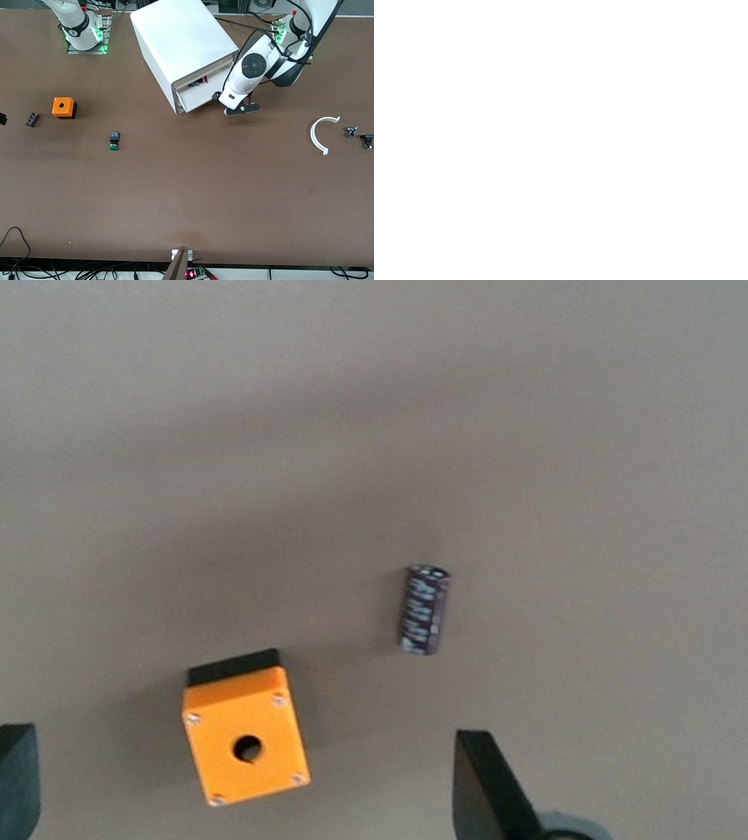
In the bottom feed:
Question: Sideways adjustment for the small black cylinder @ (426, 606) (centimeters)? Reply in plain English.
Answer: 10.7 centimetres right, roughly.

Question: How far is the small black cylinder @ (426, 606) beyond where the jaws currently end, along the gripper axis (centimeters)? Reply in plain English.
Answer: 35.3 centimetres from the fingertips.

